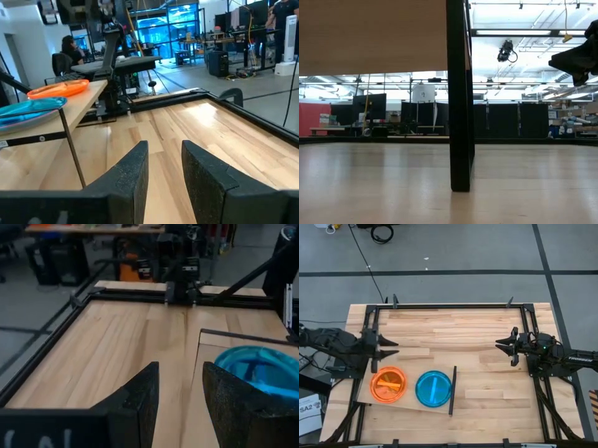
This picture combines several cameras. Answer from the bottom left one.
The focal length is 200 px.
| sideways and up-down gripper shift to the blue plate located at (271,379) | Right: 6.1 inches, then down: 4.5 inches |
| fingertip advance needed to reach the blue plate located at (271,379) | 7.1 inches |
